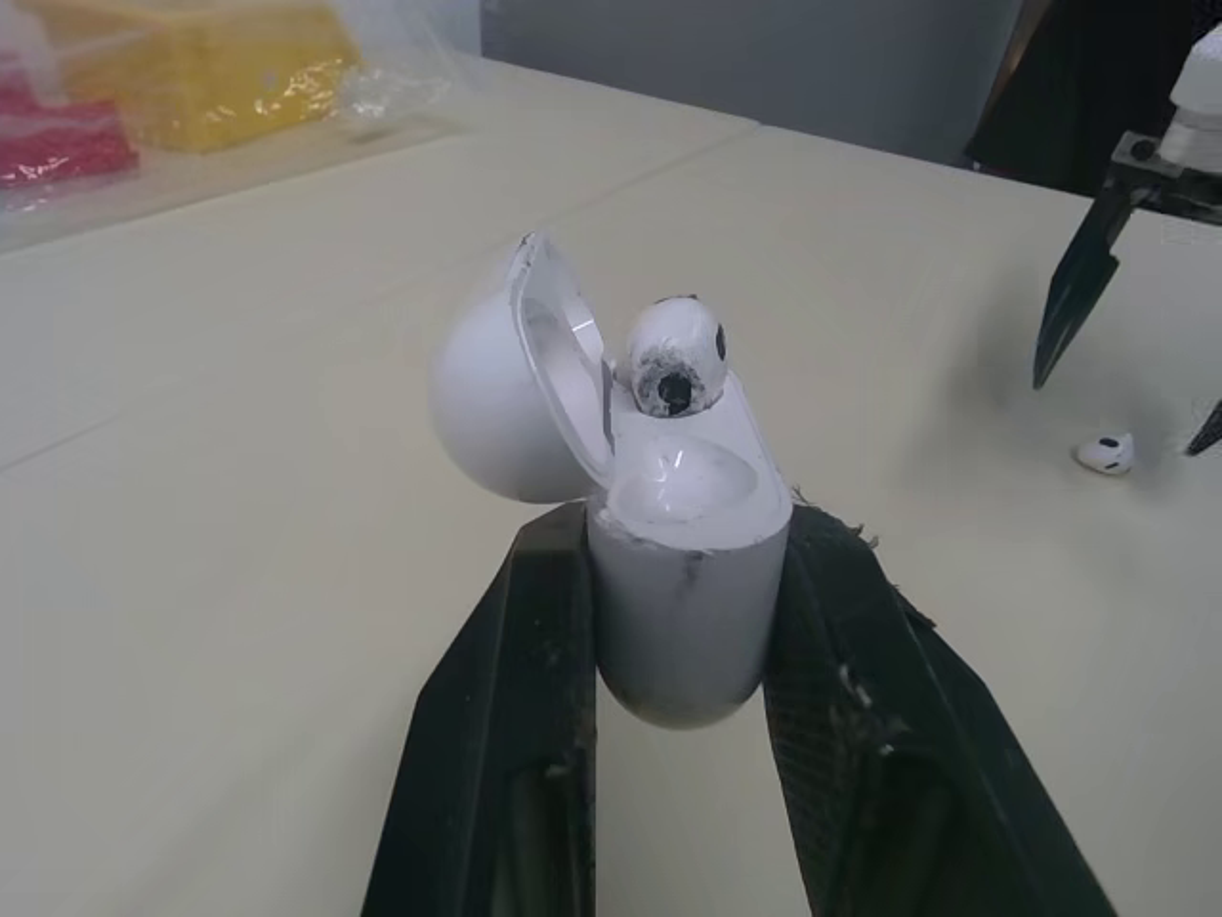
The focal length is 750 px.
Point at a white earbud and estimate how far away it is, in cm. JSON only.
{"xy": [1110, 453], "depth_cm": 28.5}
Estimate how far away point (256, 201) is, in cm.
40.0
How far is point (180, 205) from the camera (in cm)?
39.1
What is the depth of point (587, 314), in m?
0.086
